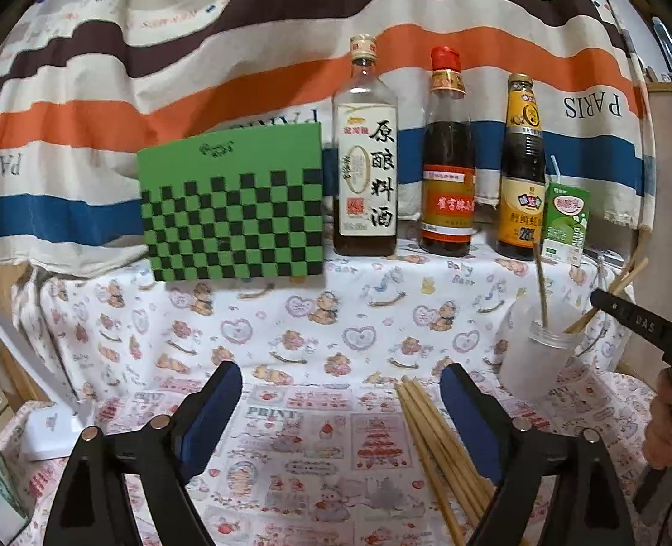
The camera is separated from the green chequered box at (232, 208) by 21.7 cm.
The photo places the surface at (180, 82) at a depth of 22.3 cm.
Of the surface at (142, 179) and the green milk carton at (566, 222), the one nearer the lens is the surface at (142, 179).
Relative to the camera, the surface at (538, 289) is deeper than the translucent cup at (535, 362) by 4.9 cm.
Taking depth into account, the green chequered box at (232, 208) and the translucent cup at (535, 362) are 33.1 cm apart.
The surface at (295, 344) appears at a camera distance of 28.8 cm.
